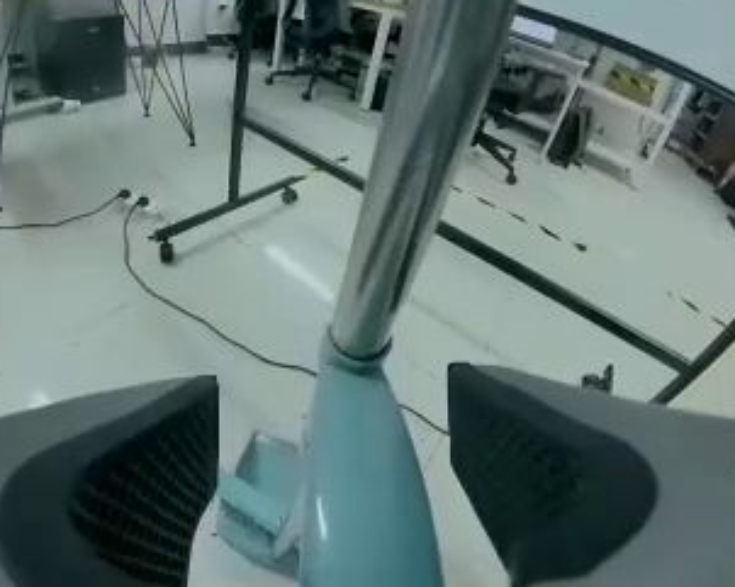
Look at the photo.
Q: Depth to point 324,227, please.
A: The distance from the camera to point 324,227 comes out to 1.3 meters.
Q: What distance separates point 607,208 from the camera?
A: The distance between the lens and point 607,208 is 2.1 meters.
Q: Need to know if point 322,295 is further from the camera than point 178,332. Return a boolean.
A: True
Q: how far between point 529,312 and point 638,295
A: The distance of point 529,312 from point 638,295 is about 0.7 meters.
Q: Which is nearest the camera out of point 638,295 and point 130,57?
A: For point 638,295 versus point 130,57, closer to the camera is point 638,295.
